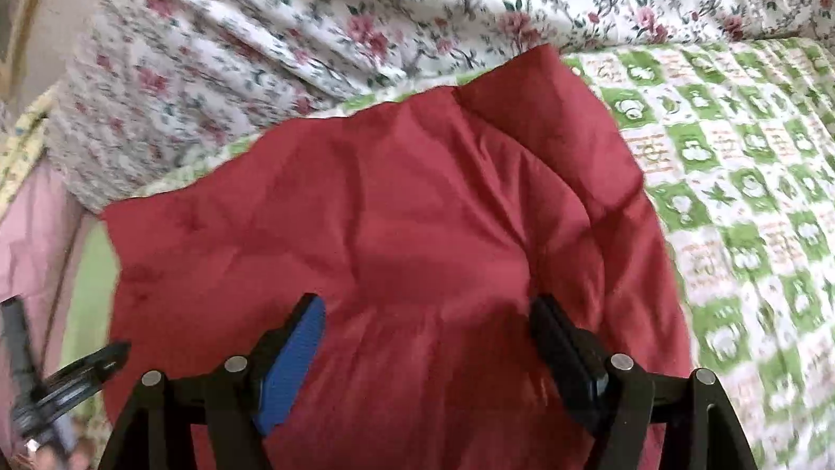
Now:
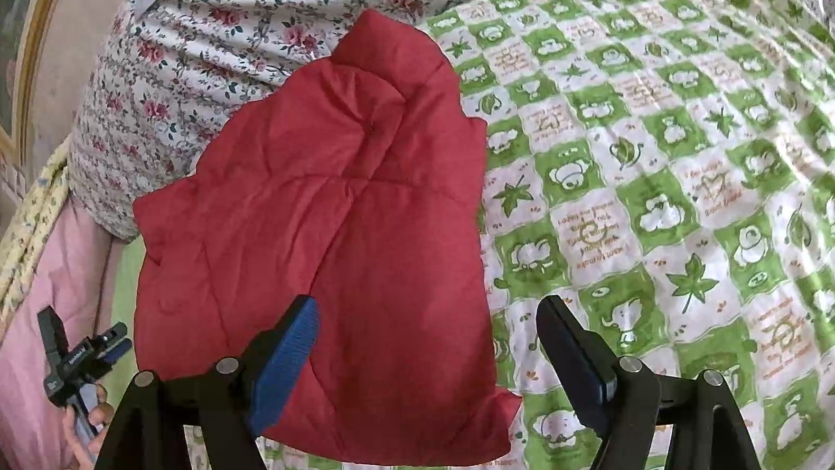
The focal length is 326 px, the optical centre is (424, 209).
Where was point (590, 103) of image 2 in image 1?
[740, 247]
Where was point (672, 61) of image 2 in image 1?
[799, 207]
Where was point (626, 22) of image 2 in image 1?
[759, 141]
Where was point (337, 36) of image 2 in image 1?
[418, 44]
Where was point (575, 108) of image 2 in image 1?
[728, 250]
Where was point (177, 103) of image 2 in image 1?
[180, 79]
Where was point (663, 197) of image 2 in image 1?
[787, 374]
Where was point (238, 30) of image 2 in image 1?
[284, 2]
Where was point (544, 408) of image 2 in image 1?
out of view
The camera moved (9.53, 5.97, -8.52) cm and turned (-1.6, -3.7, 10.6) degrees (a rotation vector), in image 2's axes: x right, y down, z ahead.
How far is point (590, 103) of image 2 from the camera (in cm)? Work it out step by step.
Same point in image 1: (740, 247)
Lens distortion: too large to triangulate
Depth by eye ≈ 20.7 cm
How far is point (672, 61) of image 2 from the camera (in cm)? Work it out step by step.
Same point in image 1: (799, 207)
Lens distortion: too large to triangulate
Depth by eye ≈ 18.4 cm
